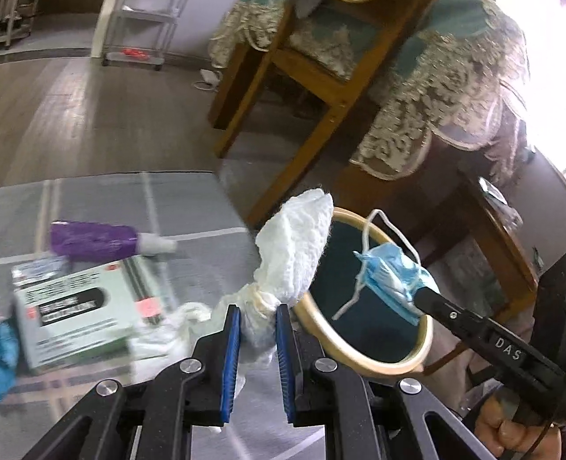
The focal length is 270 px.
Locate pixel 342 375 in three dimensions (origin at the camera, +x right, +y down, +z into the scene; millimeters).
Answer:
(19, 42, 72)

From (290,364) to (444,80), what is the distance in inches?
17.89

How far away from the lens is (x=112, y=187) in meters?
0.276

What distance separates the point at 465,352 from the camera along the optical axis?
0.832m

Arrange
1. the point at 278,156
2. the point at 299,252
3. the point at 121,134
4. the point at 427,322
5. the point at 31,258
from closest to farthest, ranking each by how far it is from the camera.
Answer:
the point at 299,252 < the point at 31,258 < the point at 427,322 < the point at 121,134 < the point at 278,156

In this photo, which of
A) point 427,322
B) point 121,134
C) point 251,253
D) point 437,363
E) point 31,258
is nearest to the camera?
point 31,258

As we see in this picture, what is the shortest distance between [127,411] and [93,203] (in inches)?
10.59

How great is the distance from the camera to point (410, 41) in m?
0.365

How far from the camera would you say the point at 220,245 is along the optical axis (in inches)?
11.83

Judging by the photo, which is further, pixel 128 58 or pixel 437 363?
pixel 128 58

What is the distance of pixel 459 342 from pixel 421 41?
1030 mm

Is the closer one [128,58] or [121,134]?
[121,134]

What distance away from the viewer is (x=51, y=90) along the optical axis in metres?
0.687

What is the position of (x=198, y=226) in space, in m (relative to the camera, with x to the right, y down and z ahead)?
(-0.097, -0.005, 0.304)

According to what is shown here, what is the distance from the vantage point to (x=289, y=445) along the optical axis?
18.4 centimetres

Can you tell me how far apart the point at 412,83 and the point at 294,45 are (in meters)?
0.399

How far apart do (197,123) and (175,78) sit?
1.659ft

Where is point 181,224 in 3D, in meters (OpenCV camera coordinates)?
(-0.114, -0.008, 0.294)

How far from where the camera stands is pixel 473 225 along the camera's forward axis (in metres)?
0.587

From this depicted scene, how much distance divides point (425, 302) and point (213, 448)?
202 mm

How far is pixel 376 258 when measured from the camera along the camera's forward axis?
0.195 meters

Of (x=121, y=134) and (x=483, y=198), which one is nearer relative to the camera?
(x=483, y=198)

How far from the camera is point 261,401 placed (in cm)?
20.4
